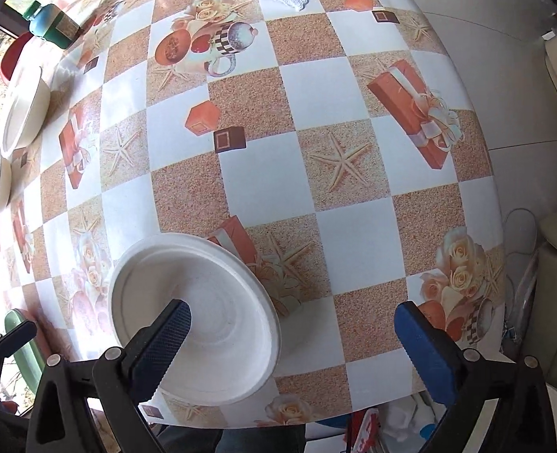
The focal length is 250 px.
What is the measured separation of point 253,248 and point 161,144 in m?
0.13

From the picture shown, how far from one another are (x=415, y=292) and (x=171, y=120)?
285 mm

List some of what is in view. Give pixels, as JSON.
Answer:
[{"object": "green canister", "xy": [53, 23]}]

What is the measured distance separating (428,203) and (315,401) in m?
0.23

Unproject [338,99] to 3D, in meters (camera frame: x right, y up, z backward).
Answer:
(0.053, 0.116, -0.198)

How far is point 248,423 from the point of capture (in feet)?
0.70

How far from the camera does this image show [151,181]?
0.698ft

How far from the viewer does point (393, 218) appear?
19.9cm

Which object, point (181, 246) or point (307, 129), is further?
point (307, 129)

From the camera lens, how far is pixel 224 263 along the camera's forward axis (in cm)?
15.7

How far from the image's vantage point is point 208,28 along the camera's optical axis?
0.20 meters

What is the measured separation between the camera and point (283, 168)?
0.20 m

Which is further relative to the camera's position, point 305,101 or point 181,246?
point 305,101

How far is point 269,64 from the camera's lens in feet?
0.66

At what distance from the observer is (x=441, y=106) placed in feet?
0.62

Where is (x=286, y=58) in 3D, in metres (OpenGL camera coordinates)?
(0.006, 0.164, -0.200)

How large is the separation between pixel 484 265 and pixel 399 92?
7.83 inches
